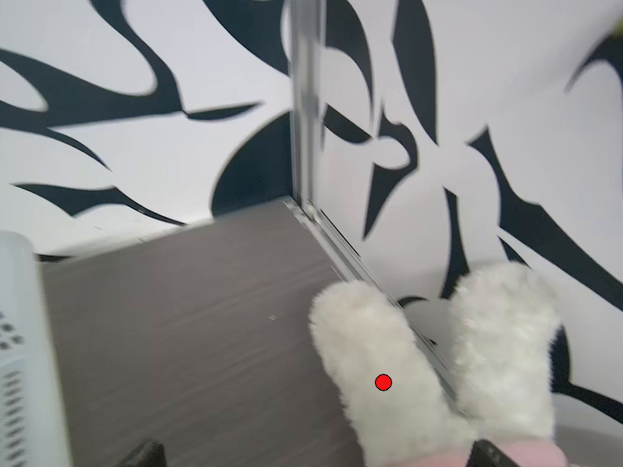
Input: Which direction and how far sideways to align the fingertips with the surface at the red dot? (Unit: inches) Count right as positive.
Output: 1.4
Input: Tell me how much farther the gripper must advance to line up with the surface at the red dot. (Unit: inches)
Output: 3.4
